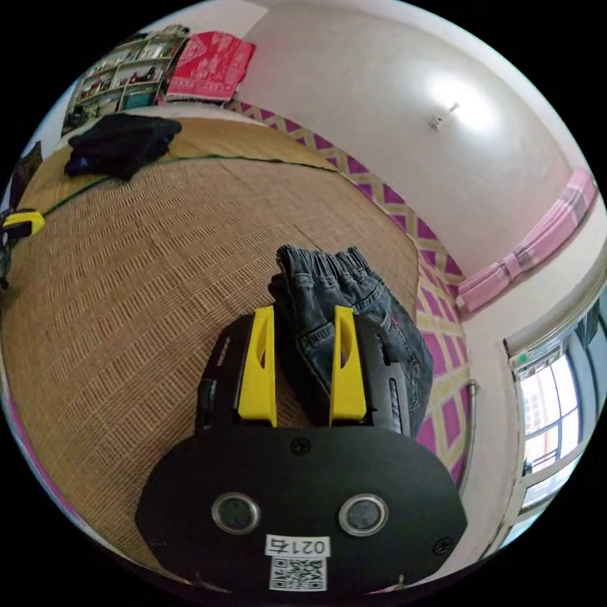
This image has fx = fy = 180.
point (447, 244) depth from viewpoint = 1.11 m.
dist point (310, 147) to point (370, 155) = 0.55 m.
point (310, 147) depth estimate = 1.23 m.
